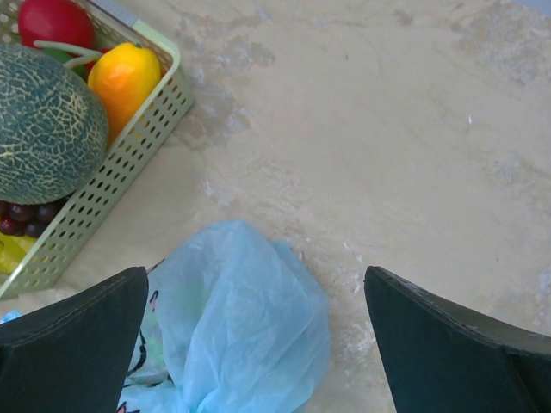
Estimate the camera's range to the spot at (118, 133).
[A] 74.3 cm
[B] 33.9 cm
B
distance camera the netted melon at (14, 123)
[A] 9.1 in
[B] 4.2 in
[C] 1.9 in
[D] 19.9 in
A
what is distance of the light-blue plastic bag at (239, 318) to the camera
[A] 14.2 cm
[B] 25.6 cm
B
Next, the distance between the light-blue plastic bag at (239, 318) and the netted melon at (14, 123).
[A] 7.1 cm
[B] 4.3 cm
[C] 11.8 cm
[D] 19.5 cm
D
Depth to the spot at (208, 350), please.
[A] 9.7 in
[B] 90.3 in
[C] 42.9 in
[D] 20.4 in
A
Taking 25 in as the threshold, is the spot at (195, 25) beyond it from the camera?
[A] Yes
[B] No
B
